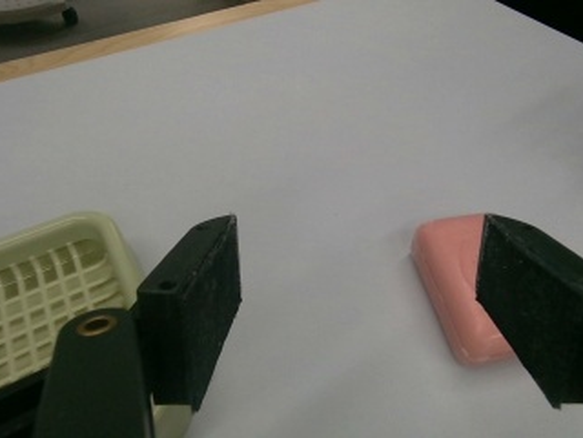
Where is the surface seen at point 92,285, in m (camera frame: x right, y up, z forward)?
(-0.100, -0.033, 0.205)

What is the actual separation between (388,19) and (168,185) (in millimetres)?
309

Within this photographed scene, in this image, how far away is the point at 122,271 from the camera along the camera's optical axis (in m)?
0.19

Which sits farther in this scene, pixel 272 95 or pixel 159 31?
pixel 159 31

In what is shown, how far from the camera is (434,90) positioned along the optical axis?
340 millimetres

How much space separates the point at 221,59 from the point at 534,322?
0.35 metres

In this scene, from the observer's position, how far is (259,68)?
35.8cm

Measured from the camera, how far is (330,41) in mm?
390

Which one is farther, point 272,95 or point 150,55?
point 150,55

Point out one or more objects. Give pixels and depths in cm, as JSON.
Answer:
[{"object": "soap", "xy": [450, 274], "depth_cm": 19.5}]

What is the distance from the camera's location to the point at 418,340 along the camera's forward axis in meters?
0.20

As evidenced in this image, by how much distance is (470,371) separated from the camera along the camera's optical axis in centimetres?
19.1

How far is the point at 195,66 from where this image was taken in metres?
0.36

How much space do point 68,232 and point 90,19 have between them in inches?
73.69

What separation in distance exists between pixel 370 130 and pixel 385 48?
0.13m

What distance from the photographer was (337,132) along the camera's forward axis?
0.30 meters

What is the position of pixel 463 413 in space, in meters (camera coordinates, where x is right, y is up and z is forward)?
(0.081, -0.091, 0.179)

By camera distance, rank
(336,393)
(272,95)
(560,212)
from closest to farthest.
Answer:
(336,393) → (560,212) → (272,95)
